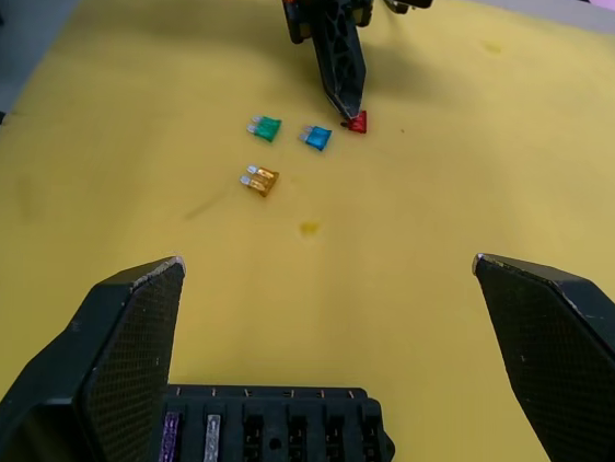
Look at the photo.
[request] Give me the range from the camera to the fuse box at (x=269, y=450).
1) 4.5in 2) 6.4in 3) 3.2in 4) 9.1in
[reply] 2) 6.4in
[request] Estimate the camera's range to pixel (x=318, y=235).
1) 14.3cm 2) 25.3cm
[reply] 2) 25.3cm
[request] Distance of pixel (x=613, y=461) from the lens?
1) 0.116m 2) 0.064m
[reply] 2) 0.064m
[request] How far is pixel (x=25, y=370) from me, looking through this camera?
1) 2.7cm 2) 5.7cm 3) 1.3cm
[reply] 2) 5.7cm
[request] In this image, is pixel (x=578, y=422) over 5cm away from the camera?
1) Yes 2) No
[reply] 1) Yes
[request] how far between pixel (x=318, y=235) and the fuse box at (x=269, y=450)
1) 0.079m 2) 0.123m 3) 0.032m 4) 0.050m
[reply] 2) 0.123m
